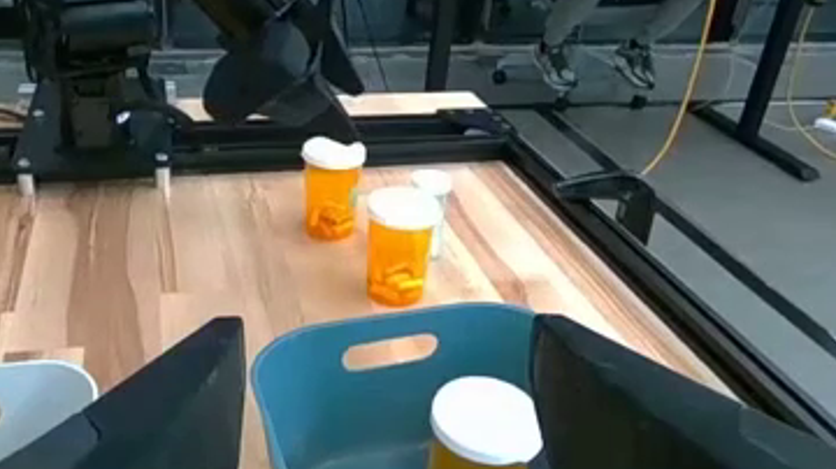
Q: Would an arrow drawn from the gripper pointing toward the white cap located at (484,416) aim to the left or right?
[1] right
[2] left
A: [1]
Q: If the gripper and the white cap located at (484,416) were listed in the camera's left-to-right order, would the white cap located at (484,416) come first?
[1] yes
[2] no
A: [2]
